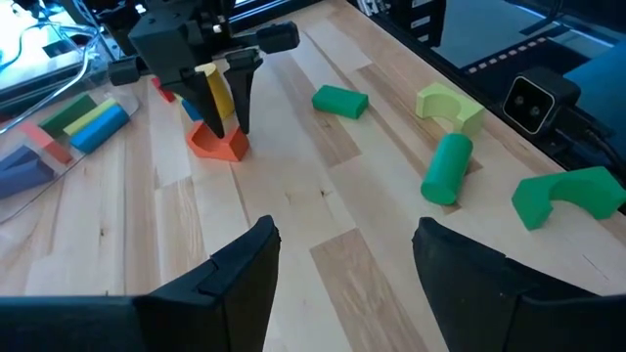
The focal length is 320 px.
### If the photo were cut along a vertical line running between the pale green arch and the small green block @ (340, 100), which piece would hold the small green block @ (340, 100), the left or right one?
Left

### To drag the pale green arch away from the small green block @ (340, 100), should I pull it rightward in the picture?
Yes

